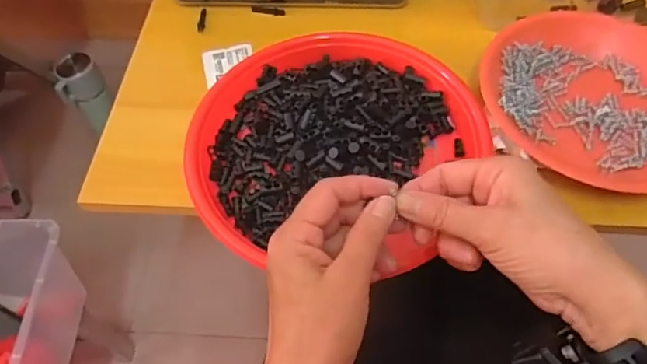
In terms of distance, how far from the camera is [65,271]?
62.0 centimetres

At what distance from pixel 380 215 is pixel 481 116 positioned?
6.72 inches

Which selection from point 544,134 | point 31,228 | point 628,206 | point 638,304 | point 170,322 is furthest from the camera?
point 170,322

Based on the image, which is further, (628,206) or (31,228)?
(31,228)

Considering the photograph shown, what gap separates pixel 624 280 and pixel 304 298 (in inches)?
6.40

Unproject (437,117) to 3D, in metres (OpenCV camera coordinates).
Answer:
(0.098, -0.055, 0.452)

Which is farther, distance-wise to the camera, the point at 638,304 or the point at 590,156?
the point at 590,156

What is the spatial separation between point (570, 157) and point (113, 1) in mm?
1146

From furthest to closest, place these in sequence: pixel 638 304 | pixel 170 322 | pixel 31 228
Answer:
pixel 170 322 > pixel 31 228 > pixel 638 304

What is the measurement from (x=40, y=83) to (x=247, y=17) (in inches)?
34.08

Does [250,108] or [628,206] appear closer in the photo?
[628,206]

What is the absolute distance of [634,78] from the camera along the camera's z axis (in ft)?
1.542

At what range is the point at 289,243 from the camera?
0.295 metres

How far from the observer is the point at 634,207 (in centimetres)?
39.5

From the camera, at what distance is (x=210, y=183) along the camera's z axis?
42.5 cm

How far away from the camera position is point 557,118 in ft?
1.462

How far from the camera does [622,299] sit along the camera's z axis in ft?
0.868

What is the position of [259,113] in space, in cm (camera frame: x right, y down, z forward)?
(-5.7, -6.0, 46.6)

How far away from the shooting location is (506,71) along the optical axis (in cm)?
46.5

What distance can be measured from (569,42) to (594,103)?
0.245 feet

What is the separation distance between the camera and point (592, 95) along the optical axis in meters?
0.461

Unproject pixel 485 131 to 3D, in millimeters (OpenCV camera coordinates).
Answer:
(131, -41, 424)

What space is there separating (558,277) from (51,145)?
1.151 meters
